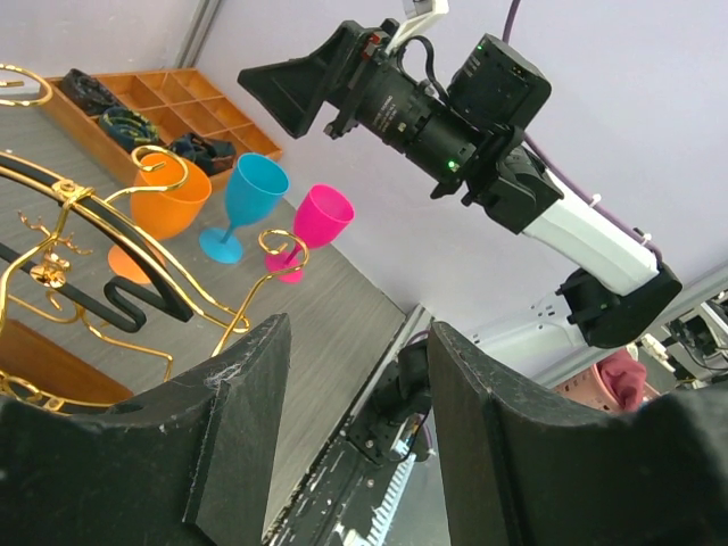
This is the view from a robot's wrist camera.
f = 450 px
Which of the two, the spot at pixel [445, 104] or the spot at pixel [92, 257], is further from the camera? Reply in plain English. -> The spot at pixel [92, 257] is further.
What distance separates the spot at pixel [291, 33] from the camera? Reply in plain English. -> It's roughly 85.2 centimeters from the lens.
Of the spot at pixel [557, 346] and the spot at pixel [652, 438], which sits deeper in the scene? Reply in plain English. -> The more distant is the spot at pixel [557, 346].
